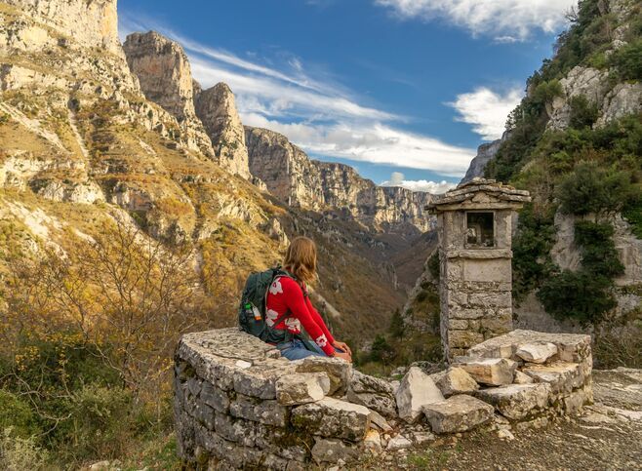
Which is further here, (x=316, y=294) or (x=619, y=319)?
(x=316, y=294)

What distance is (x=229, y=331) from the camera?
4.54 meters

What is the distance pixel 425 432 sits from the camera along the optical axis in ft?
10.5

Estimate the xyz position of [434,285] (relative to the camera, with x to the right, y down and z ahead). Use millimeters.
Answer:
(5257, 2301, 17516)

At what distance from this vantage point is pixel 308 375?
3.15 m

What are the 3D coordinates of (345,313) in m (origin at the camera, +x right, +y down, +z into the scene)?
(4.60, 14.43, 70.00)

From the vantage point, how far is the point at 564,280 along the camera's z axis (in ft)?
34.2

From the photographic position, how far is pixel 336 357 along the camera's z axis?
3551 mm

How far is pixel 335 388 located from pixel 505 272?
5564 mm

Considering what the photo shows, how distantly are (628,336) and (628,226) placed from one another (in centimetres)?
354

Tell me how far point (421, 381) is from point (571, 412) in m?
1.62

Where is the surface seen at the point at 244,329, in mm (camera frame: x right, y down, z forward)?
(-889, 1087, 4395)

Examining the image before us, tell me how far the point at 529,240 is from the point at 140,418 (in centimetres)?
1139

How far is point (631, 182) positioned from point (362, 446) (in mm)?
12944

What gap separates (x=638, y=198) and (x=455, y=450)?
11334 millimetres

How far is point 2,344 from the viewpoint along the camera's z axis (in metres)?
8.63

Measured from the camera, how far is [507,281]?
7523 millimetres

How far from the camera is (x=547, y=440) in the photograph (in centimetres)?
329

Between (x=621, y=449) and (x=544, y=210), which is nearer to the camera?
(x=621, y=449)

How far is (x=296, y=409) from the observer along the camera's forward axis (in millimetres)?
2975

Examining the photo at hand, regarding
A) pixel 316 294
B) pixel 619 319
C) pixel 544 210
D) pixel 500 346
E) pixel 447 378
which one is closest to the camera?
pixel 447 378

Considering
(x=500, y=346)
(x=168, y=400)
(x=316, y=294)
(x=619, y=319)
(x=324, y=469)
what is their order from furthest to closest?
(x=316, y=294), (x=619, y=319), (x=168, y=400), (x=500, y=346), (x=324, y=469)

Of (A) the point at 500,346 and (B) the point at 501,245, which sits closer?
(A) the point at 500,346
